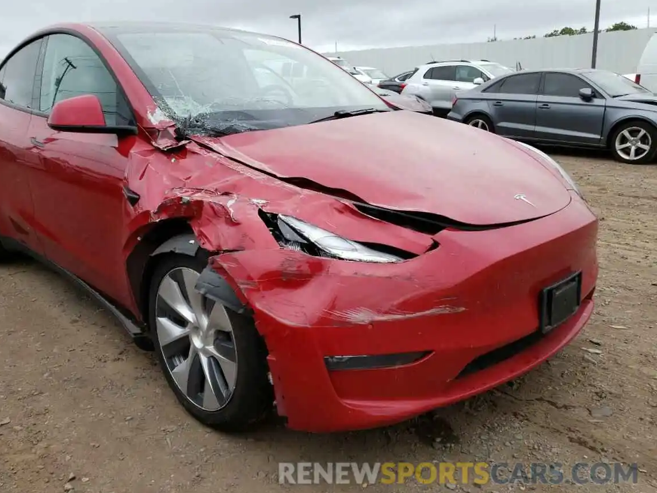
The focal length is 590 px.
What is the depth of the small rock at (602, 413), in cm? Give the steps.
Endpoints: (591, 414), (612, 410)
Actual size ≈ 8.5 cm
Apparent size = √((612 - 591)² + (414 - 410)²) = 21 px
Depth = focal length · actual size / apparent size = 590 · 8.5 / 21 = 238.8 cm
